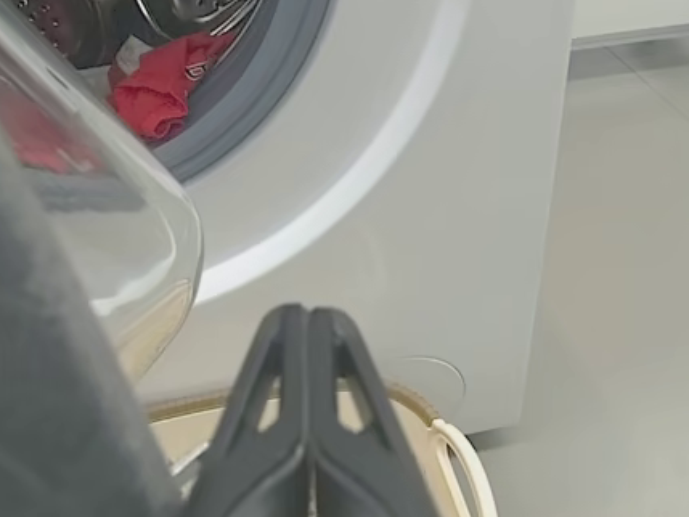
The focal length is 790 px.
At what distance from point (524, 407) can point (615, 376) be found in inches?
3.72

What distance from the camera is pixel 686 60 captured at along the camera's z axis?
1.205 m

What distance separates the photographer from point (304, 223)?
1.619ft

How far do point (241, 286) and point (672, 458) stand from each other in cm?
40.1

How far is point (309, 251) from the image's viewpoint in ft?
1.621

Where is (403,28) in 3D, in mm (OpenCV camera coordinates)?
(33, -128, 437)

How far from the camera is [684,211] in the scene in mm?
923

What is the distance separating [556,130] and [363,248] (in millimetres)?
137

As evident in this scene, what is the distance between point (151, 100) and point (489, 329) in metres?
0.288

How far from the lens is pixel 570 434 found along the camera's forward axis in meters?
0.686

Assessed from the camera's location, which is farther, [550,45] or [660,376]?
[660,376]

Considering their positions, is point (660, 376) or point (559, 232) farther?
point (559, 232)

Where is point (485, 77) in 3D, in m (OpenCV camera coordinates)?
(0.080, -0.103, 0.451)

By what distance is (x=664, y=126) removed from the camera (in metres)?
1.063

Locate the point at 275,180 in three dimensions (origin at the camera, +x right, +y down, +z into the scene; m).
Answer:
(-0.042, -0.047, 0.478)

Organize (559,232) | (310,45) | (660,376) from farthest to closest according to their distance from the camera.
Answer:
(559,232) → (660,376) → (310,45)

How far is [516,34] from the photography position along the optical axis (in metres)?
0.438

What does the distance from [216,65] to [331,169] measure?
94 millimetres

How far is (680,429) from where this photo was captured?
68.6 cm

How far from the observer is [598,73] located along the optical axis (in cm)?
118.7

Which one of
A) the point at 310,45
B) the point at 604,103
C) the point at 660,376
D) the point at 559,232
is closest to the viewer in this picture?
the point at 310,45

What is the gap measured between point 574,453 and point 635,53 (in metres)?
0.780
